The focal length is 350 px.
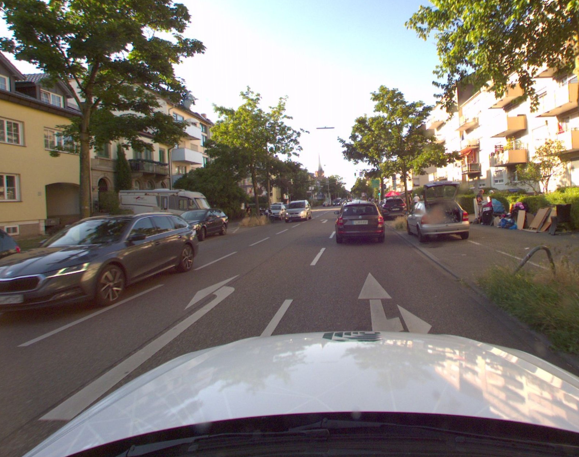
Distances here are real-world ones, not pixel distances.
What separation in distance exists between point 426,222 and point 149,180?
92.6 ft

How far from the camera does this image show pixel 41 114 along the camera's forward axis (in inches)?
925

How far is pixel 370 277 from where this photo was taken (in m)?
6.78

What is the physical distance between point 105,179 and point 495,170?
113 feet

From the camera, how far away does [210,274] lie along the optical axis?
8146 millimetres

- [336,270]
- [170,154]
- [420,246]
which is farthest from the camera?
[170,154]

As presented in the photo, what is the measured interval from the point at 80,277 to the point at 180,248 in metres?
2.59

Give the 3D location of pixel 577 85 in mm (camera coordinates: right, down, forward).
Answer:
(3502, -1707, 3654)

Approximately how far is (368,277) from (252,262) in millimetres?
3464

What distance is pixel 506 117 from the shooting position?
25671mm

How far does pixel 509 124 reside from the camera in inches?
1003

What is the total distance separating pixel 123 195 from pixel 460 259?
26435mm

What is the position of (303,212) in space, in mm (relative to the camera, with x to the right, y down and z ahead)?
(1331, -1341, 28703)

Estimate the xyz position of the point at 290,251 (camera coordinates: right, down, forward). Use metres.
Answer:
(0.12, 0.68, 11.05)

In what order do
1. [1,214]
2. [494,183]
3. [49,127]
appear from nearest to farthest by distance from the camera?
[1,214] < [49,127] < [494,183]

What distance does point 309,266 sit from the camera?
841 centimetres

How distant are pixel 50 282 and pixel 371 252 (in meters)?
6.97

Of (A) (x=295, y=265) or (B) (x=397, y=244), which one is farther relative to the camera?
(B) (x=397, y=244)

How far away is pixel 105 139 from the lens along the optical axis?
11811mm

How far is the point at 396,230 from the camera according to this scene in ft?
52.9

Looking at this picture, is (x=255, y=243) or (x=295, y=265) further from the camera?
(x=255, y=243)

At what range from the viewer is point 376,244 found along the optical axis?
11534 millimetres
